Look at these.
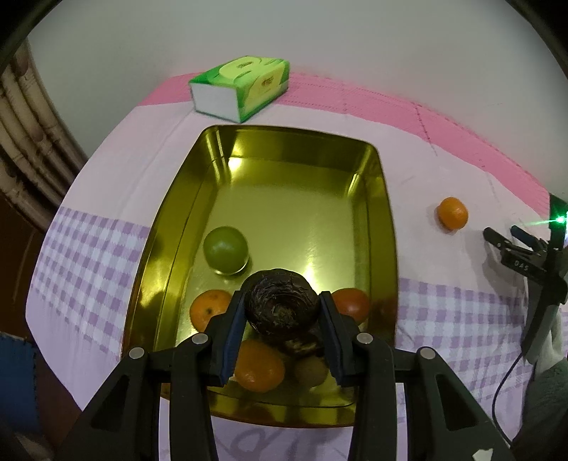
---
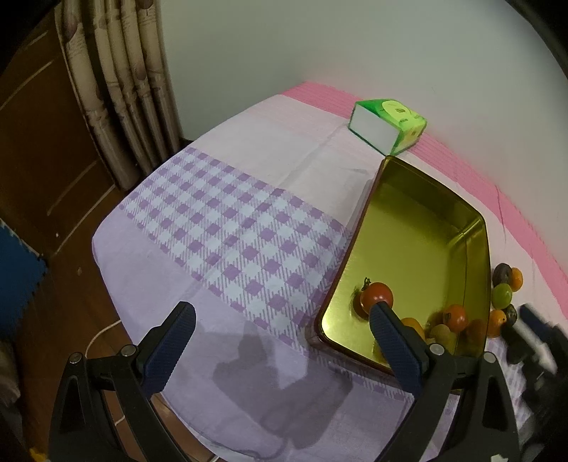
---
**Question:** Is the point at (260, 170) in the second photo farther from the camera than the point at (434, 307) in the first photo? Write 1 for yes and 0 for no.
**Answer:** 1

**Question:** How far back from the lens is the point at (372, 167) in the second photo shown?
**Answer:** ~29.5 cm

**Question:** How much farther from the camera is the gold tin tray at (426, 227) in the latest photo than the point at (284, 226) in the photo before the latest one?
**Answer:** 4.7 cm

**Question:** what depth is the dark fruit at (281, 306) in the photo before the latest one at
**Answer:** ~10.6 cm

